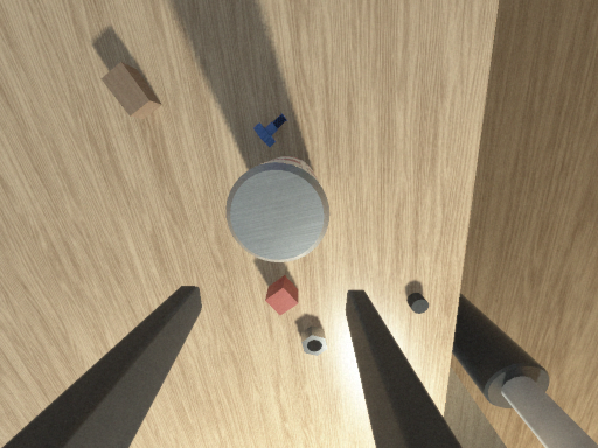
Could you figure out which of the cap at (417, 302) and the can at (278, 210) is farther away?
The cap.

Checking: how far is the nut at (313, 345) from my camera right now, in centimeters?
31.9cm.

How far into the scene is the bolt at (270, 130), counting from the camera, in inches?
8.8in.

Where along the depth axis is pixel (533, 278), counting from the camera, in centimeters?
51.2cm.

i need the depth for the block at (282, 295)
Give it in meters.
0.269m.

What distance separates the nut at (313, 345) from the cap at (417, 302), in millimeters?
151mm.

